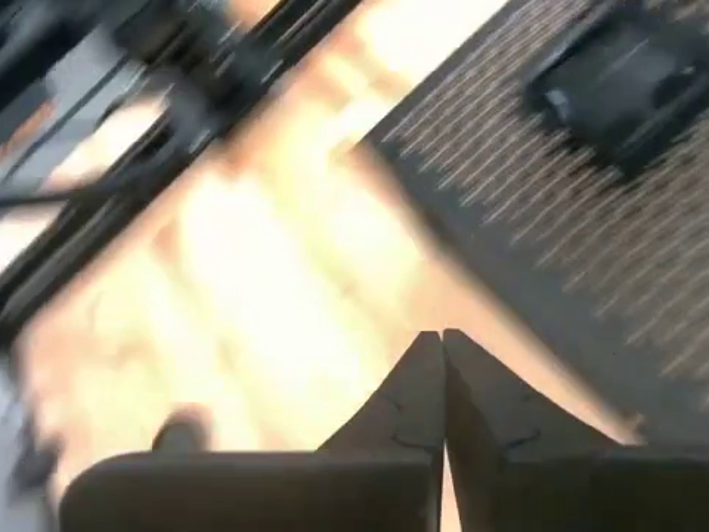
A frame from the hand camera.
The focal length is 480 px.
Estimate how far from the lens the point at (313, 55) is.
528 mm

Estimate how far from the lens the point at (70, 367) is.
510 mm

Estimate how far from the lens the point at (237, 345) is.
430 mm

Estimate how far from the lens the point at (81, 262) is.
559 mm

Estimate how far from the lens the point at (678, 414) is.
161 mm

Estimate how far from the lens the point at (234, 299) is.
450 mm

